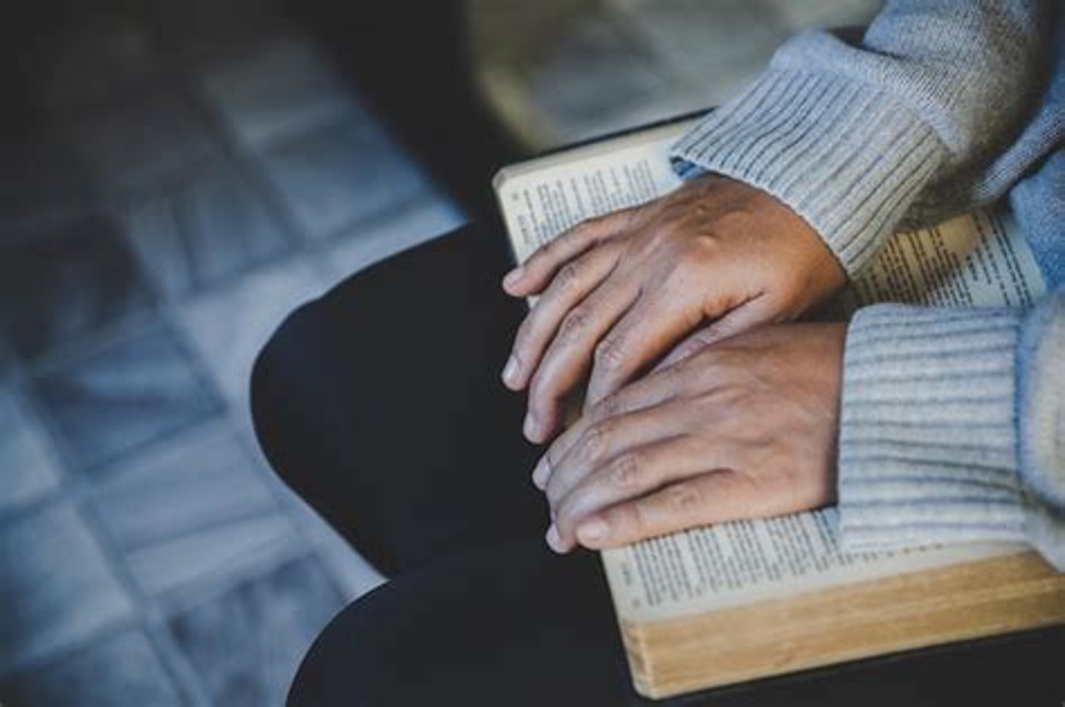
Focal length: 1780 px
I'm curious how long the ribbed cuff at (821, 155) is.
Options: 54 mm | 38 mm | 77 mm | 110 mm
110 mm
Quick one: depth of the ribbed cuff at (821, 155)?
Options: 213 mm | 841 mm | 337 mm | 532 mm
841 mm
